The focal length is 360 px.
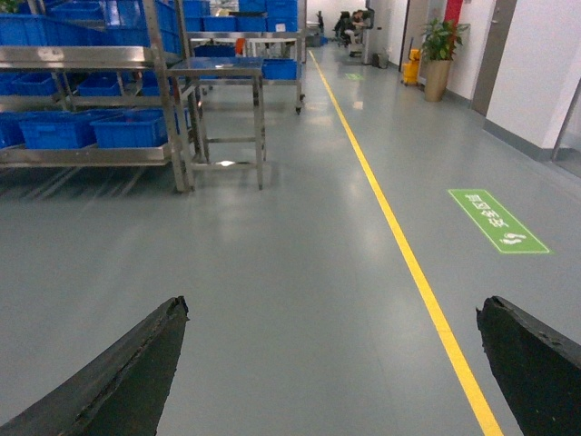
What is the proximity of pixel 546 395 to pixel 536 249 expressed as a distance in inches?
85.83

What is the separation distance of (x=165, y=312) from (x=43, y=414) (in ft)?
0.103

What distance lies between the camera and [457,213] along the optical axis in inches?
88.08

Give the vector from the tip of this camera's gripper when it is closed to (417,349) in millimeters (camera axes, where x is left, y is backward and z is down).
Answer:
(-430, -1233, 430)

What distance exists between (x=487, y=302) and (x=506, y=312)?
11 millimetres

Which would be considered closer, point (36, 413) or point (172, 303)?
point (36, 413)

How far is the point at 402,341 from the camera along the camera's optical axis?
4.478ft

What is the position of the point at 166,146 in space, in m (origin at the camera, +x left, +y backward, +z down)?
(0.802, -2.237, -0.487)

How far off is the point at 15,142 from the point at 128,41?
3.069 feet

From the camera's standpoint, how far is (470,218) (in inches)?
85.83

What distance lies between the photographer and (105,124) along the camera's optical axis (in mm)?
2113

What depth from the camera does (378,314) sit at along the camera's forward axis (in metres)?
1.484

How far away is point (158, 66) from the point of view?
2.023 meters

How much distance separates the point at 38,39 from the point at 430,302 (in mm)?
2348

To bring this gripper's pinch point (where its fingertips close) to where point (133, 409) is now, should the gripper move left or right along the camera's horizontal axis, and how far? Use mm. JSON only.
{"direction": "left", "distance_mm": 42}

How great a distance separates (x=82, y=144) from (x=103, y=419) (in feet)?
8.387

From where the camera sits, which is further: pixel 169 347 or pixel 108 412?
pixel 169 347

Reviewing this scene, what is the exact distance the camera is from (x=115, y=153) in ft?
7.082

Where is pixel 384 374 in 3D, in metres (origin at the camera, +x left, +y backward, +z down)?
(-0.297, -1.241, 0.508)

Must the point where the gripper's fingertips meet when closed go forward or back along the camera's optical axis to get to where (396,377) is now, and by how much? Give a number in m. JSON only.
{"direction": "forward", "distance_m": 1.129}

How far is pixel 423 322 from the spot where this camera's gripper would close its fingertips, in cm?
148.0

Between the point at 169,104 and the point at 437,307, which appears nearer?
the point at 437,307

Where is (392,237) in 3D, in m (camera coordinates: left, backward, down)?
(-0.520, -1.993, 0.064)

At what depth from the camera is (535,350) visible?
0.081m

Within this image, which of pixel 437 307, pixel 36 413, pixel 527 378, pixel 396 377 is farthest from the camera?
pixel 437 307

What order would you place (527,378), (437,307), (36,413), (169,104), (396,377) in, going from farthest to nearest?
(169,104)
(437,307)
(396,377)
(527,378)
(36,413)

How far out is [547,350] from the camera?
0.079m
